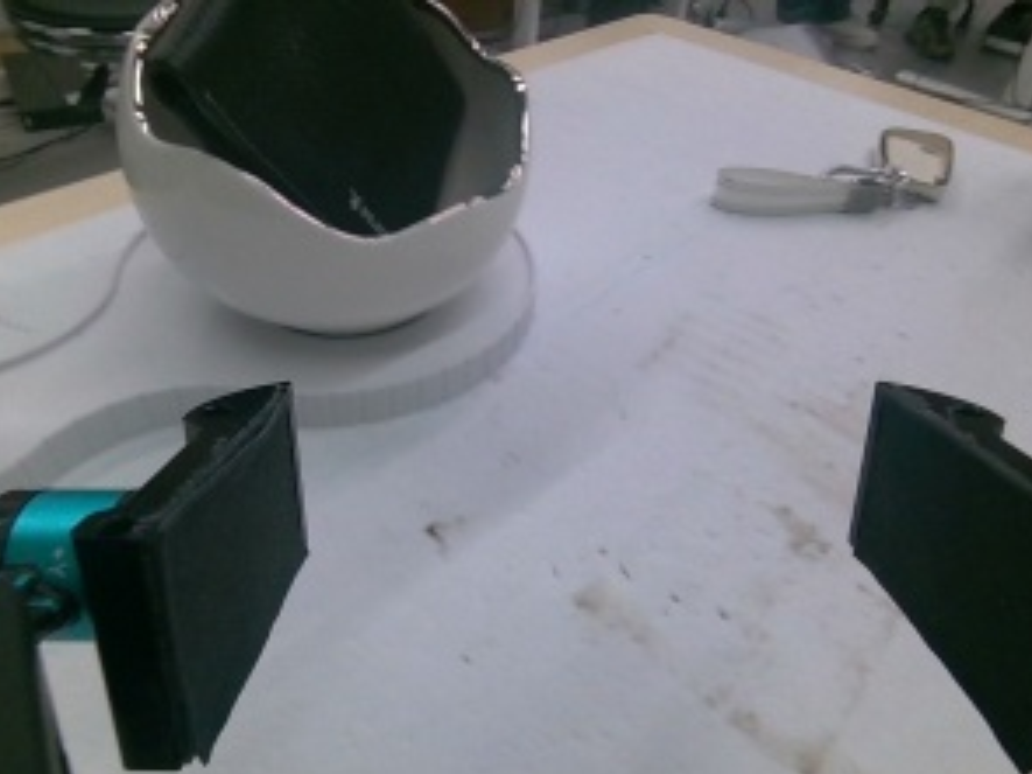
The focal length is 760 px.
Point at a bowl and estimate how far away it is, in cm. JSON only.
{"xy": [327, 225], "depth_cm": 21.4}
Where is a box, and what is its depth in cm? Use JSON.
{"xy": [295, 89], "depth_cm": 21.7}
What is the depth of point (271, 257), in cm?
22.1
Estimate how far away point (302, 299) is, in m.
0.236
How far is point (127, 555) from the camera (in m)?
0.067
